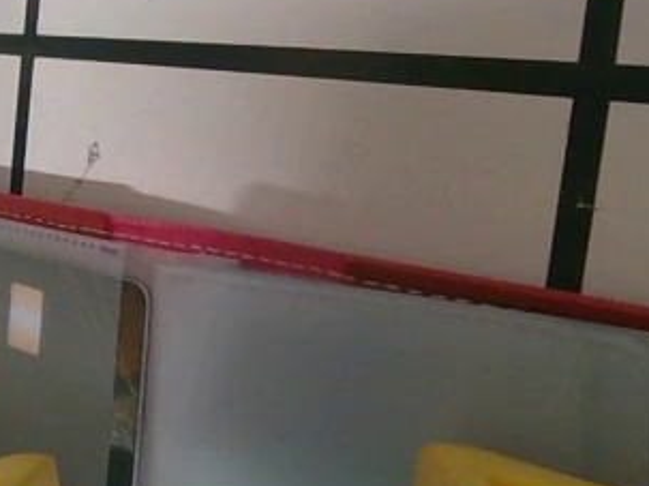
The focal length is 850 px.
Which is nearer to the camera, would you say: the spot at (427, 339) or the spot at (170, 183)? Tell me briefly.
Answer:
The spot at (427, 339) is closest.
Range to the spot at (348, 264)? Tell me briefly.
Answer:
Looks like 11 centimetres.
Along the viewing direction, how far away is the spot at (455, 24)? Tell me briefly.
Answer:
That's 10 centimetres.
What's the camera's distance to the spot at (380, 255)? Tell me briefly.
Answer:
The camera is 11 centimetres from the spot at (380, 255).
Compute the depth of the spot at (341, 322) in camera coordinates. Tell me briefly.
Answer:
Looks like 11 centimetres.
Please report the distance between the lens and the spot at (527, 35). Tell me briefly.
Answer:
Roughly 10 centimetres from the viewpoint.
